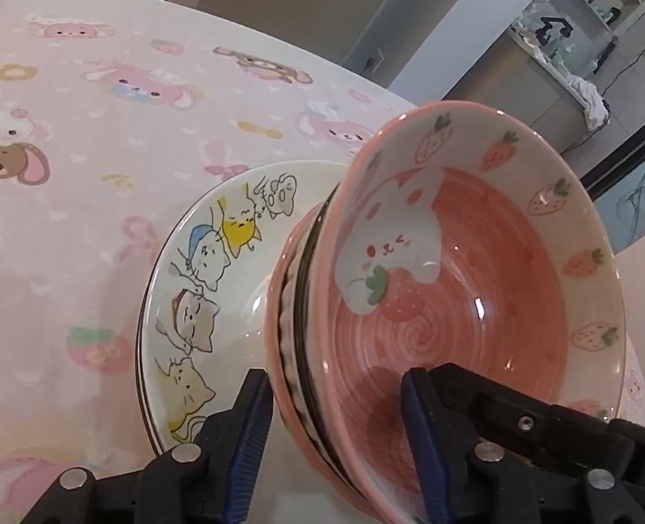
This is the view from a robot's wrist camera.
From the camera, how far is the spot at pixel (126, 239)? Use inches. ~7.1 inches
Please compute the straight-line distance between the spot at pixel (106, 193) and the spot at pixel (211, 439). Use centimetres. ~16.1 centimetres
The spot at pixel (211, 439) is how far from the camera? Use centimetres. ~8.1 centimetres
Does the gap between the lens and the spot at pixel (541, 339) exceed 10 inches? no
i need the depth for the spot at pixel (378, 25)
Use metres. ~1.485 metres
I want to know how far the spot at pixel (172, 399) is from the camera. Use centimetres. ~11.6 centimetres
